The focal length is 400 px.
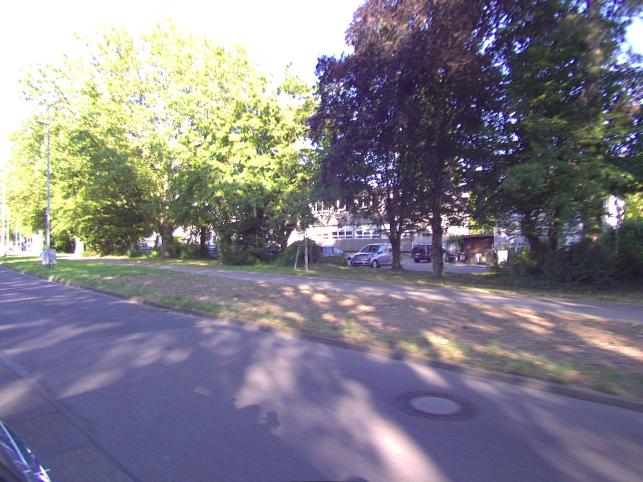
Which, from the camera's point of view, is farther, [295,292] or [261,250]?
[261,250]

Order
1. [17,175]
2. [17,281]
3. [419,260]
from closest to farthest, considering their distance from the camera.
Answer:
[17,281] → [419,260] → [17,175]

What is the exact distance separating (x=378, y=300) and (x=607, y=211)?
708 cm

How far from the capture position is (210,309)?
1146 centimetres

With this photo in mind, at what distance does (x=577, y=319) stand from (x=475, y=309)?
244 cm

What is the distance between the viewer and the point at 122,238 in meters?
48.0

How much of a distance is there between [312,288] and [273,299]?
417 cm

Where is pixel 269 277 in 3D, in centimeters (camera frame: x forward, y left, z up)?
(2484, 324, -220)

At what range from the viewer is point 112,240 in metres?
54.0

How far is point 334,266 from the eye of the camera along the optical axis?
26.2 m

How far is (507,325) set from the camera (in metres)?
8.87

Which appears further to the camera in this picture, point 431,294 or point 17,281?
point 17,281

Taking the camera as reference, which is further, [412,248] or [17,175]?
[17,175]

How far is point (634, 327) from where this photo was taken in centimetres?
828

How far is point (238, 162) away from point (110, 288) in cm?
1273

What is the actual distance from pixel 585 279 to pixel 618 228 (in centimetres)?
208

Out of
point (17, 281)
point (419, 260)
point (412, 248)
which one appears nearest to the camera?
point (412, 248)

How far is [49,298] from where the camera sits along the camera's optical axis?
1479 centimetres

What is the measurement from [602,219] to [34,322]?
15.0 m

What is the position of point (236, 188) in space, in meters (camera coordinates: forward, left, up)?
(27.97, 5.92, 3.54)

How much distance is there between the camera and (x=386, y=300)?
13243 mm

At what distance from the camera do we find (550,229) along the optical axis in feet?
46.2

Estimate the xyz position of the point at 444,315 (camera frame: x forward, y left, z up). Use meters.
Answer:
(9.98, -3.07, -1.80)
